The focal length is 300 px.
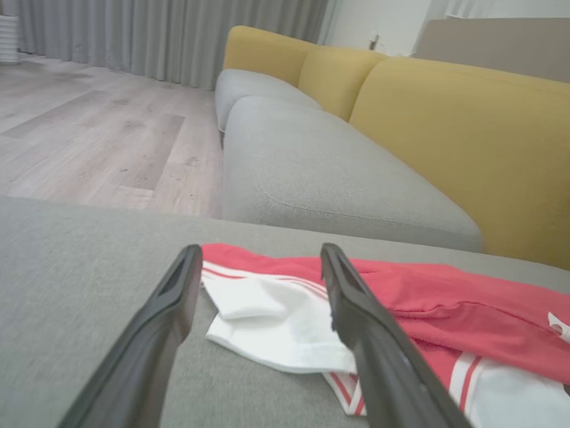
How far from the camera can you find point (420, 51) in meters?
1.662

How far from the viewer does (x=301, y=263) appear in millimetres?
291

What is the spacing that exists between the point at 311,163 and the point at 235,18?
3.119 m

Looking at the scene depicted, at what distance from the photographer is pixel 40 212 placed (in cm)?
30.6

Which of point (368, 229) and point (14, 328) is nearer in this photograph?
point (14, 328)

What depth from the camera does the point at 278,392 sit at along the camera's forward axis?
192 millimetres

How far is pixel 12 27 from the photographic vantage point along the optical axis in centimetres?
219.1

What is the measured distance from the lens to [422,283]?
29.0cm

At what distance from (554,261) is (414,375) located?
86.1 centimetres

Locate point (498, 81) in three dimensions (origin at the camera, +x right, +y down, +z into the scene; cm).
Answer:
(57.7, -36.0, 85.8)

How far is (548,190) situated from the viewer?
2.171 feet

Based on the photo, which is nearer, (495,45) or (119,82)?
(495,45)

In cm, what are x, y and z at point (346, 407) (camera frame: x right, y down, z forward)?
(4.1, 12.8, 19.4)

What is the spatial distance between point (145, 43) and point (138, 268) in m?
3.598

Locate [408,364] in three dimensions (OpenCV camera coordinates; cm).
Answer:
(2.7, 3.2, 6.5)

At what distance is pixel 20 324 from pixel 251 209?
433 millimetres

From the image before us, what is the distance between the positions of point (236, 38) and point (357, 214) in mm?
2535

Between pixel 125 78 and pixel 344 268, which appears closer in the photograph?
pixel 344 268

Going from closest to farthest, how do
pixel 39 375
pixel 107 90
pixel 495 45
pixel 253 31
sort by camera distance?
pixel 39 375
pixel 495 45
pixel 107 90
pixel 253 31

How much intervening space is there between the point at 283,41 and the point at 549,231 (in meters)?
2.482

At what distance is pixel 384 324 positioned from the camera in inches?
2.90

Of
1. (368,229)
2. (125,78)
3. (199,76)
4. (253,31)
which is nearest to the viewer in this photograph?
(368,229)

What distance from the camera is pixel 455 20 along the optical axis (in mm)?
1452
